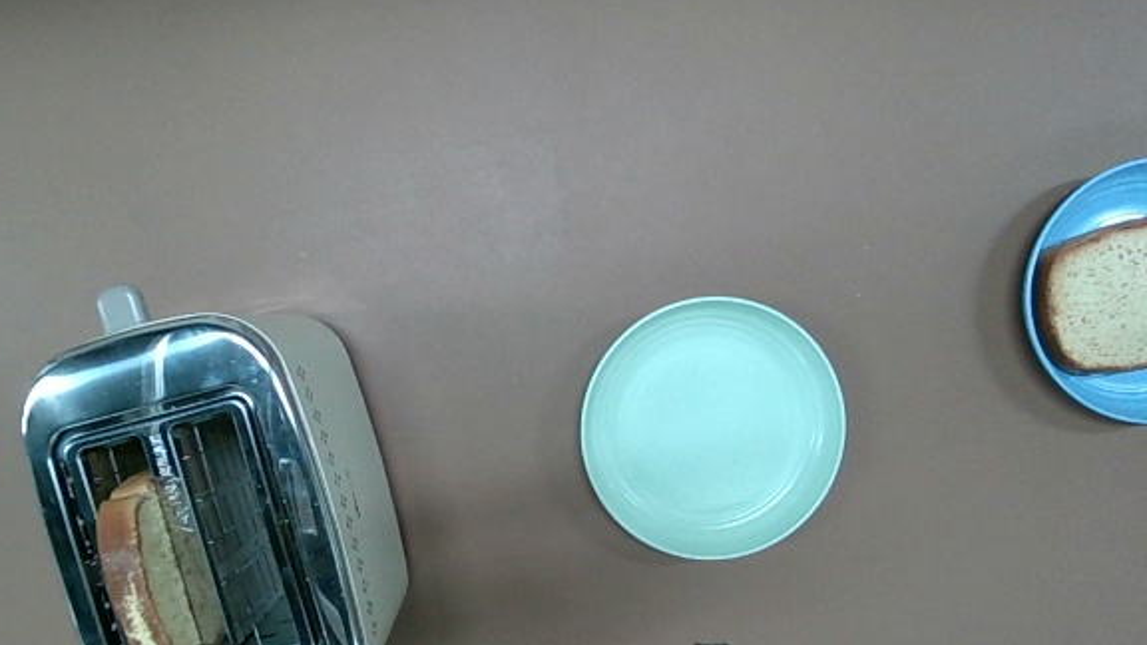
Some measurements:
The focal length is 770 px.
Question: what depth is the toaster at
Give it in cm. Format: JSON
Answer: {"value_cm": 41.4}

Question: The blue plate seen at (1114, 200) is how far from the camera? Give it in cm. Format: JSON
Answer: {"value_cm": 57.5}

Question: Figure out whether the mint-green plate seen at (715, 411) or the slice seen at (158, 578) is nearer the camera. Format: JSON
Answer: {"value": "slice"}

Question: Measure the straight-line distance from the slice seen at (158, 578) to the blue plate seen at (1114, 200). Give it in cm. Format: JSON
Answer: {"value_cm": 69.8}

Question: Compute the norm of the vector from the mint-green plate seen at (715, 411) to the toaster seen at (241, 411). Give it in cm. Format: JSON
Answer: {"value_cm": 34.8}

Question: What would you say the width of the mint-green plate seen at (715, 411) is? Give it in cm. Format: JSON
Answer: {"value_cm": 19.7}

